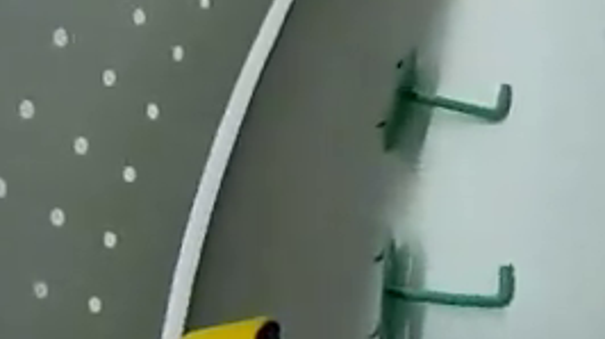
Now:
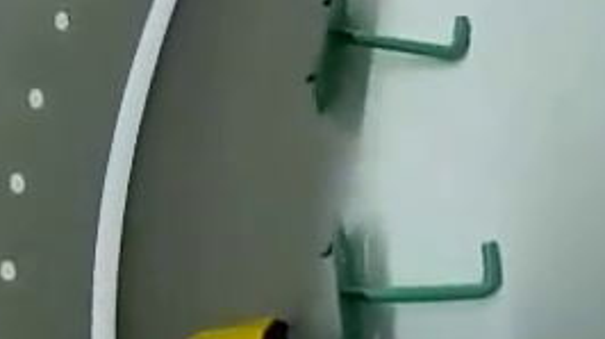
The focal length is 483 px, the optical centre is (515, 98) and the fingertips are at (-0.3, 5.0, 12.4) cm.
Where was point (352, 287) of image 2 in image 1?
[394, 286]
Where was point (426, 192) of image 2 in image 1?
[464, 221]
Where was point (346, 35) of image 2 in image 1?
[412, 94]
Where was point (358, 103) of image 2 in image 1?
[417, 147]
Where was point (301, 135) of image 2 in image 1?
[371, 165]
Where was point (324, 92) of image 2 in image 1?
[391, 135]
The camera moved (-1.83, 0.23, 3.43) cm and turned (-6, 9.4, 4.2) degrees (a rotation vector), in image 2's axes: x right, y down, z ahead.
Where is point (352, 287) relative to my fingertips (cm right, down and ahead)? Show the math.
Same point in image 1: (394, 286)
Lens distortion: large, but it mostly cancels out here
Without the rotation = (394, 286) rotated by (6, -9.4, -4.2) degrees = (324, 249)
Disparity in y = 249 − 287 = -38 px
Pixels from centre = 249 − 98 = 151 px
Depth = (focal length × move down − pixels from centre × move ahead) ÷ disparity = (483 × 0.23 − 151 × 3.43) ÷ (-38) = (111.09 − 517.93) ÷ (-38) = -406.84 ÷ (-38) = 10.7 cm
Right of the camera ≈ -4.0 cm
Down from the camera ≈ 4.6 cm
From the fingertips = (right, down, depth) − fingertips = (-4.0, 4.6, 10.7) − (-0.3, 5.0, 12.4) = (-3.7, -0.4, -1.7) cm
If I closed now, would that point be between the fingertips? maybe
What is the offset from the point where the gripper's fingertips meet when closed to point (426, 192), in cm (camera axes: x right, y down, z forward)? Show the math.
Same point in image 1: (464, 221)
Lens distortion: small
Without the rotation = (464, 221) rotated by (6, -9.4, -4.2) degrees = (391, 177)
Disparity in x = 391 − 426 = -35 px
Pixels from centre = 391 − 515 = -124 px
Depth = (focal length × move right − pixels from centre × move ahead) ÷ disparity = (483 × (-1.83) − (-124) × 3.43) ÷ (-35) = (-883.89 − (-425.32)) ÷ (-35) = -458.57 ÷ (-35) = 13.1 cm
Right of the camera = (x − centre x) × depth ÷ focal length = (426 − 515) × 13.1 ÷ 483 = -2.4 cm
Down from the camera = (y − centre y) × depth ÷ focal length = (192 − 98) × 13.1 ÷ 483 = 2.5 cm
From the fingertips = (right, down, depth) − fingertips = (-2.4, 2.5, 13.1) − (-0.3, 5.0, 12.4) = (-2.1, -2.5, 0.7) cm
If I closed now, would that point be between the fingertips? no
